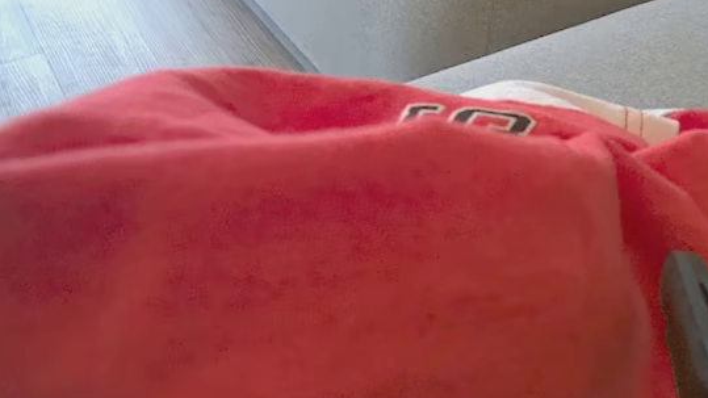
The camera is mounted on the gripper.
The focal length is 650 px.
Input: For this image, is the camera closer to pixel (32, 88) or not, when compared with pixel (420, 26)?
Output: No.
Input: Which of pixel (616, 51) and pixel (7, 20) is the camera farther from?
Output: Pixel (7, 20).
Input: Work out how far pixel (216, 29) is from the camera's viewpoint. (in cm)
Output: 111.6 cm.
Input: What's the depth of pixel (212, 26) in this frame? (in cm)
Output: 112.2 cm.
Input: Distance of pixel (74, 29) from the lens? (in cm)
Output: 113.8 cm.
